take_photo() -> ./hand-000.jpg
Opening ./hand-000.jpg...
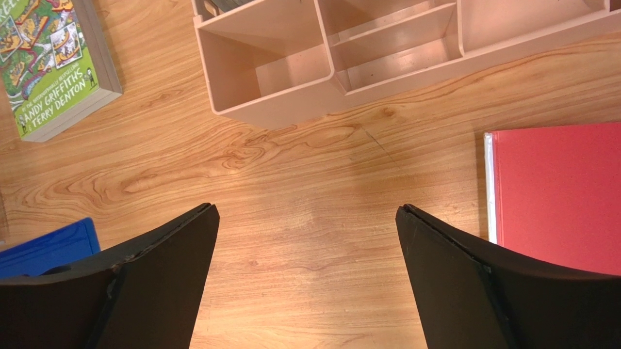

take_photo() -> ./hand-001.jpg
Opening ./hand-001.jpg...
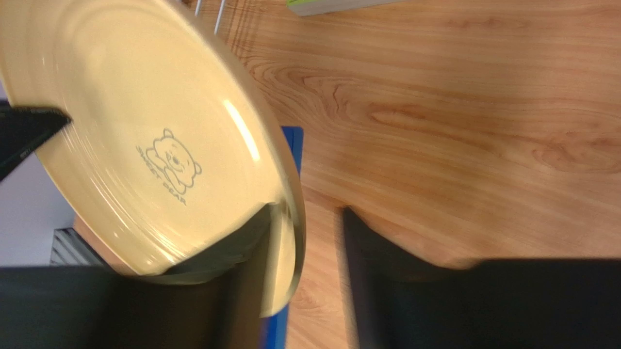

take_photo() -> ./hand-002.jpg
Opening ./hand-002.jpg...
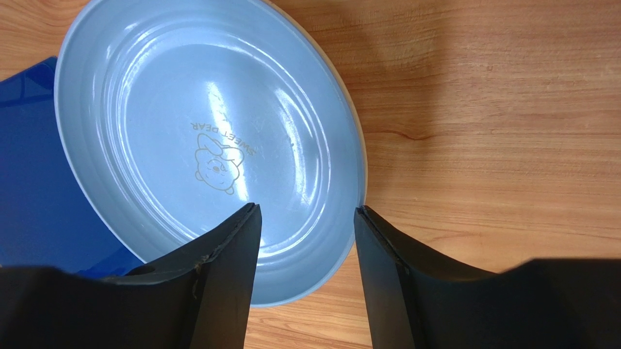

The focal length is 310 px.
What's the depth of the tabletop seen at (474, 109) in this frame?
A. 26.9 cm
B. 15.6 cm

B. 15.6 cm

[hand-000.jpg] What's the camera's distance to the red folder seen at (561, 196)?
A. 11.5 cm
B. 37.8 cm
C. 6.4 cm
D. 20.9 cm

D. 20.9 cm

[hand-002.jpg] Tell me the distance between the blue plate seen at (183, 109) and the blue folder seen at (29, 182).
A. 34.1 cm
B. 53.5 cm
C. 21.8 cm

C. 21.8 cm

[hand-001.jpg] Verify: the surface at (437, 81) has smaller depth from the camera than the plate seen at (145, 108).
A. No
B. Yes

A. No

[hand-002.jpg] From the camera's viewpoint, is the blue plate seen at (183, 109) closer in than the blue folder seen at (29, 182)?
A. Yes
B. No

A. Yes

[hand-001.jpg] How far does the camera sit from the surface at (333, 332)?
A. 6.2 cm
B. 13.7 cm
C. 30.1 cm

C. 30.1 cm

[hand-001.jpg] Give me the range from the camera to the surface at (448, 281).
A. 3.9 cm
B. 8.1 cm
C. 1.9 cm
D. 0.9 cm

A. 3.9 cm

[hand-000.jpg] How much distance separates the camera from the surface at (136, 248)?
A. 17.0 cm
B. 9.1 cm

B. 9.1 cm

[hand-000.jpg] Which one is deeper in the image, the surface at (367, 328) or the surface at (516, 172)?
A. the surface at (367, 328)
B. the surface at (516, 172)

A. the surface at (367, 328)

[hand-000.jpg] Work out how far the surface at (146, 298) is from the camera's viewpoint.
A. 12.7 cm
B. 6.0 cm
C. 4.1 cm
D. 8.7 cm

D. 8.7 cm

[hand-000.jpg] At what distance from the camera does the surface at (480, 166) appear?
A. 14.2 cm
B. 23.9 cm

B. 23.9 cm

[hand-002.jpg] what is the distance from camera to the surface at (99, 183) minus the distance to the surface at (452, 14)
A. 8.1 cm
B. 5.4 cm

A. 8.1 cm

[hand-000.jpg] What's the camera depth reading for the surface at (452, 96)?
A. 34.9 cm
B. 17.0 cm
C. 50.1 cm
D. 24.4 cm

D. 24.4 cm

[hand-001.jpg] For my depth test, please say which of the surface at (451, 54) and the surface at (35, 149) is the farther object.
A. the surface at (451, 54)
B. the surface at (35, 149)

A. the surface at (451, 54)

